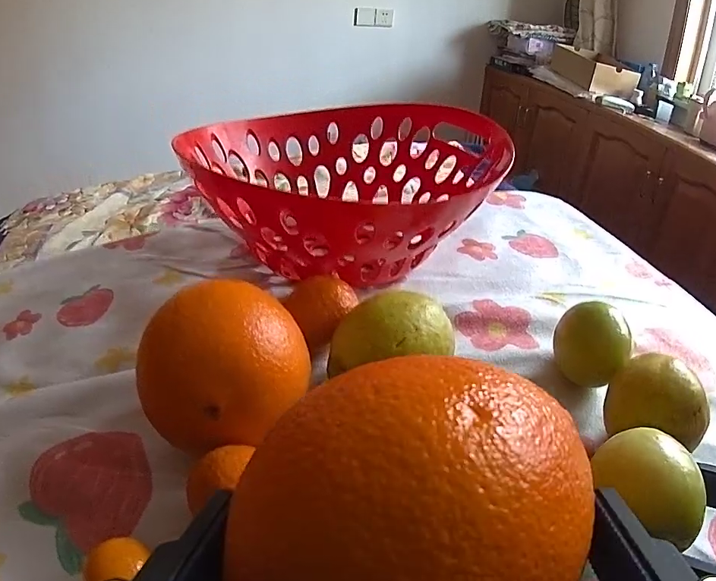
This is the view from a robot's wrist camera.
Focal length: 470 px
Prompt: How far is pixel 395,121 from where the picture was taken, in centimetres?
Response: 42.2 cm.

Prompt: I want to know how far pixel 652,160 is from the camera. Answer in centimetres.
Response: 123.2 cm.

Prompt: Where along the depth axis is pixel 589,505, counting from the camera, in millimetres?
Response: 79 mm.

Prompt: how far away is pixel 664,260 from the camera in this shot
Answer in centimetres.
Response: 125.0 cm.

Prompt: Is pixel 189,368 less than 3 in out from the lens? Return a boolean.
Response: False

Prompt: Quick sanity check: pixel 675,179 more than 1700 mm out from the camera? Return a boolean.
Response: False

